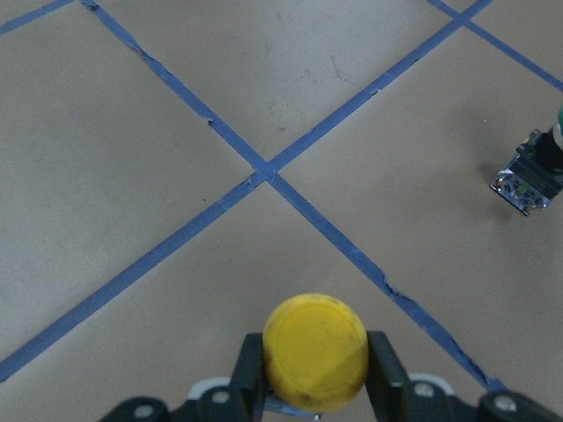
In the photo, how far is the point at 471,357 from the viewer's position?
0.237 meters

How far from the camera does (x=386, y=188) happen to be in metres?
0.282

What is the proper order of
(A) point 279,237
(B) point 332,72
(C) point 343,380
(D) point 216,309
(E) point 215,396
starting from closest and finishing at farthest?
(E) point 215,396 < (C) point 343,380 < (D) point 216,309 < (A) point 279,237 < (B) point 332,72

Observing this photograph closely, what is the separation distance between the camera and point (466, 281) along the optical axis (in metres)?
0.256

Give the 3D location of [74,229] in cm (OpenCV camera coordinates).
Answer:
(-13.2, 1.1, 25.8)

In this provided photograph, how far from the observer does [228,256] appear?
256 mm

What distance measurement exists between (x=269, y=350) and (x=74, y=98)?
25.8cm

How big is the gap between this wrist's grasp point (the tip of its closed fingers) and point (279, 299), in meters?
0.087

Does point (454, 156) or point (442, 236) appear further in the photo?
point (454, 156)

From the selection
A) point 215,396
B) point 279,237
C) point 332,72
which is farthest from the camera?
point 332,72

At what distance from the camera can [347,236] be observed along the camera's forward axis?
26.6 centimetres

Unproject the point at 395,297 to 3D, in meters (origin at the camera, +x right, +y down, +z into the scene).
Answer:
(0.069, 0.052, 0.250)

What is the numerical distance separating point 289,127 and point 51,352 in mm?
208

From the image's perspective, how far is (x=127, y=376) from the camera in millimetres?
223

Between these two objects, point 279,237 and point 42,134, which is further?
point 42,134

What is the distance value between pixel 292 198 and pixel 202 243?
67 mm

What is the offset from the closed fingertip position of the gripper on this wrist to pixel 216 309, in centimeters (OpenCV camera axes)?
(-5.1, -0.1, 8.1)

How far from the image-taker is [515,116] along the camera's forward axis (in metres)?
0.316

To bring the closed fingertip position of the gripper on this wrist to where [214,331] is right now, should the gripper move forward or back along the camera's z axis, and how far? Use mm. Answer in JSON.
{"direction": "forward", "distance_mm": 75}

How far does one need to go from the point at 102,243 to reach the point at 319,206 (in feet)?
0.462

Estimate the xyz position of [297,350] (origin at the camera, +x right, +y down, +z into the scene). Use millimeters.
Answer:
(5, 46, 138)

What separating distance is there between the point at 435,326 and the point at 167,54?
278mm

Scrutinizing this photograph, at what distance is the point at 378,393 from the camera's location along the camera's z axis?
0.454ft

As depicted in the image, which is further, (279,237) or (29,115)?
(29,115)

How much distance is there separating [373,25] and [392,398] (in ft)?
1.044

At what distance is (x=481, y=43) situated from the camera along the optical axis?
34.8 cm

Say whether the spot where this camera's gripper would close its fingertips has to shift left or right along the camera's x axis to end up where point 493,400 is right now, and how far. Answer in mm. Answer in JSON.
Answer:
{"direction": "right", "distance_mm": 43}
